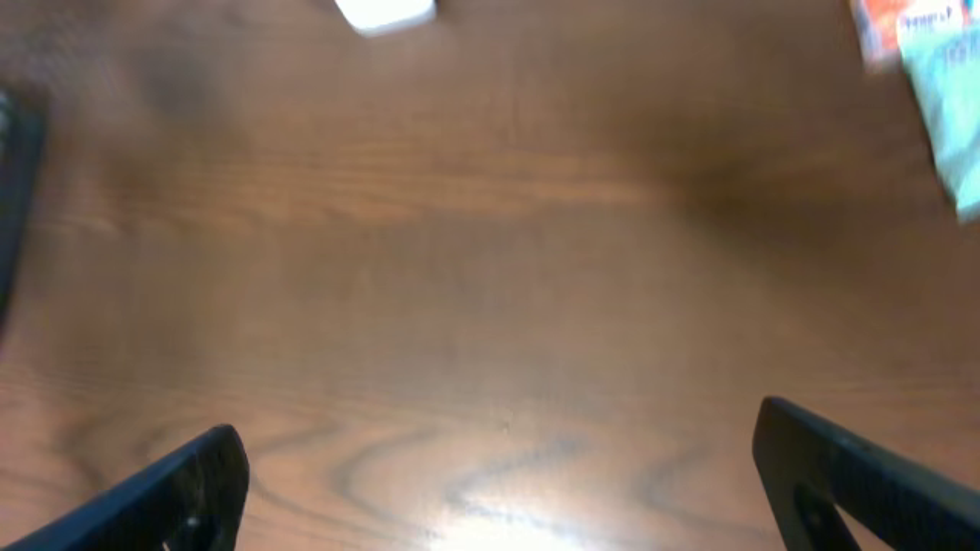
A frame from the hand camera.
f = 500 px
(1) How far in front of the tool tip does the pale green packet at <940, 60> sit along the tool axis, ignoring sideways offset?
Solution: 290 millimeters
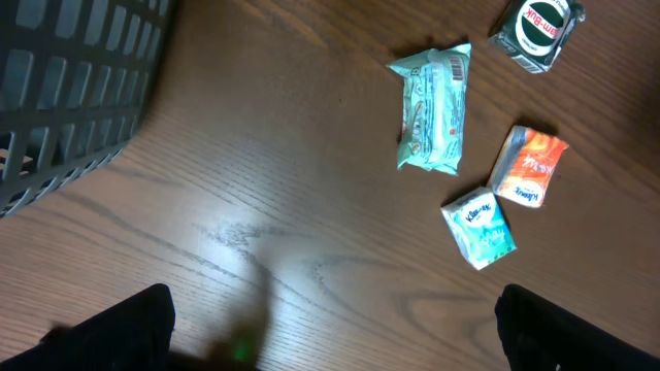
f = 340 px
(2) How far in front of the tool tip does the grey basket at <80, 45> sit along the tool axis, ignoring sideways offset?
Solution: 112 millimeters
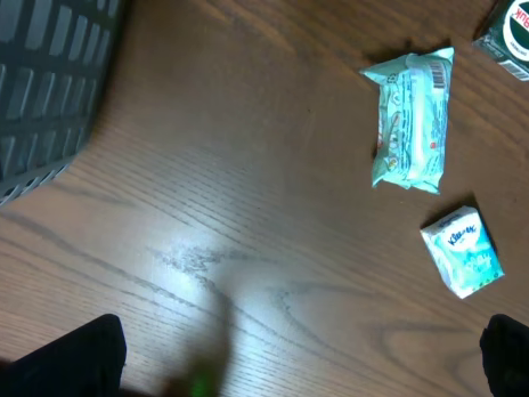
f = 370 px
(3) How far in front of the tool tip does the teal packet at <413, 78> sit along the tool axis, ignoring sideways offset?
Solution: 244 millimeters
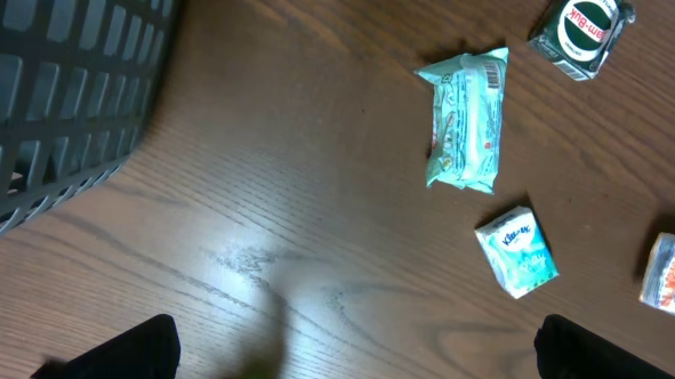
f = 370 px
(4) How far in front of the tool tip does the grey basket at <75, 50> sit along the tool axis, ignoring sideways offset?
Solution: 112 millimeters
